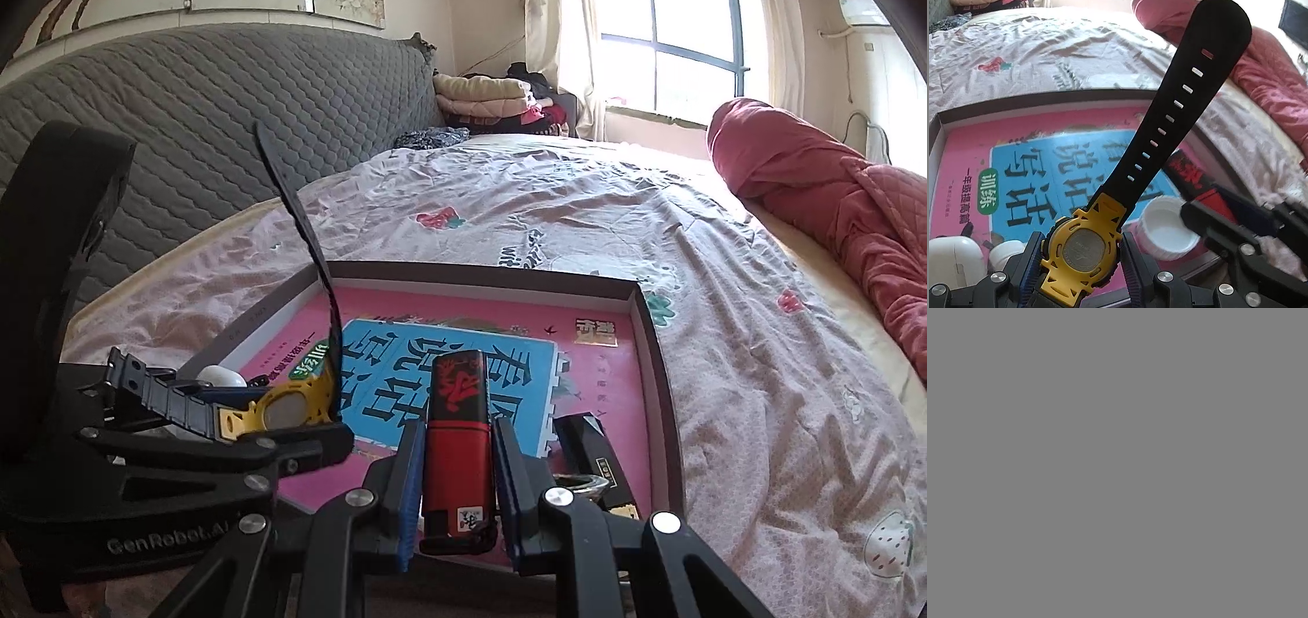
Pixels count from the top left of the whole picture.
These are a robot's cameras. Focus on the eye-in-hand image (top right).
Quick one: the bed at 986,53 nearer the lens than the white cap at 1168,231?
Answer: no
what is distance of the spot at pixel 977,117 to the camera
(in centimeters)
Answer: 20.5 centimeters.
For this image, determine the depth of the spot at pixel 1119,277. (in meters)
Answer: Estimated at 0.127 meters.
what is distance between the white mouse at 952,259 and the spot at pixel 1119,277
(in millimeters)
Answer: I'd say 111 millimeters.
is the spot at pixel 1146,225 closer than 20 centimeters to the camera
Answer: yes
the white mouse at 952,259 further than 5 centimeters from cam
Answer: yes
